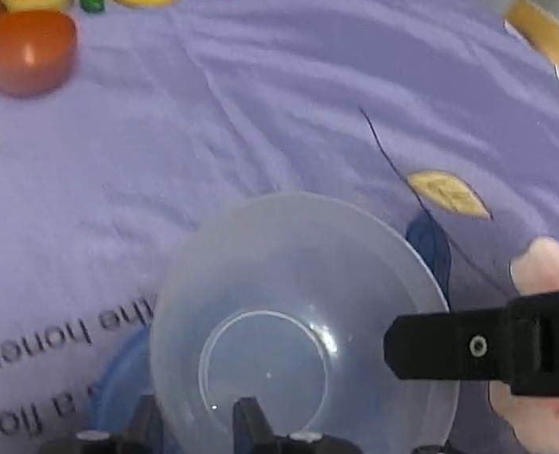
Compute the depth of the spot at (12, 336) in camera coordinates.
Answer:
0.239 m
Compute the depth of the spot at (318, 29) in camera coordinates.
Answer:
0.431 m
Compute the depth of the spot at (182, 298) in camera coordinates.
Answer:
0.160 m
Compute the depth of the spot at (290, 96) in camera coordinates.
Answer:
0.375 m
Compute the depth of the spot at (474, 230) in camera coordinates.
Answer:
0.329 m
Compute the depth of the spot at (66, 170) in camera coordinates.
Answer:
0.305 m
